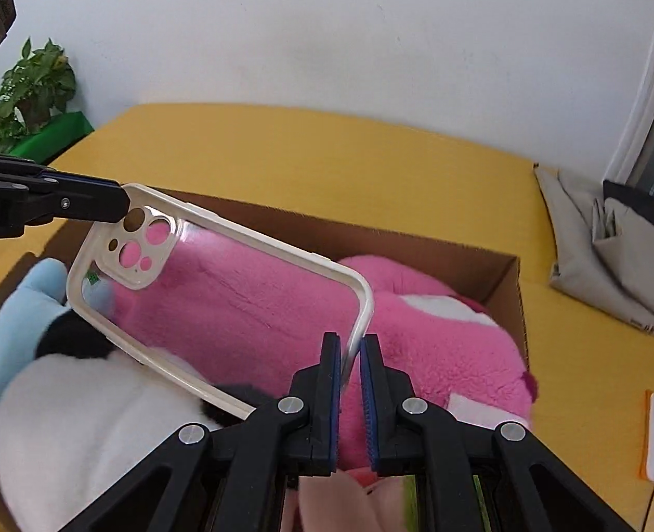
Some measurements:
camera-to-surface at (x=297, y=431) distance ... 7.2 centimetres
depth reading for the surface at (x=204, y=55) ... 61.6 centimetres
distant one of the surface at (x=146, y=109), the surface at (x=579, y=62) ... the surface at (x=146, y=109)
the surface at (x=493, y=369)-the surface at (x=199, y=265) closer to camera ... the surface at (x=493, y=369)
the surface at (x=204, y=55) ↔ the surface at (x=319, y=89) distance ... 31.4 centimetres
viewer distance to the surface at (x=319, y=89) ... 62.3 centimetres
